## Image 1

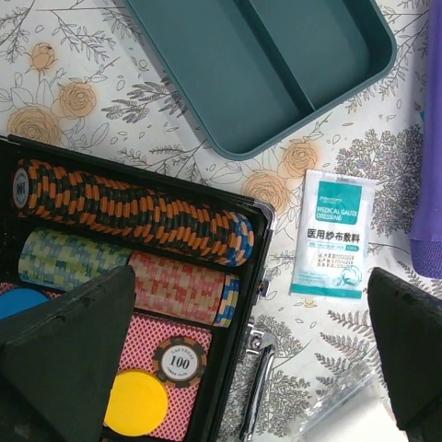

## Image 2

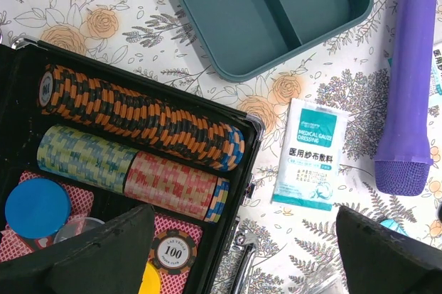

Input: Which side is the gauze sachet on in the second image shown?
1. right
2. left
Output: 1. right
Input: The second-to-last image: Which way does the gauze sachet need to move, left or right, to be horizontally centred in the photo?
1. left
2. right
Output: 1. left
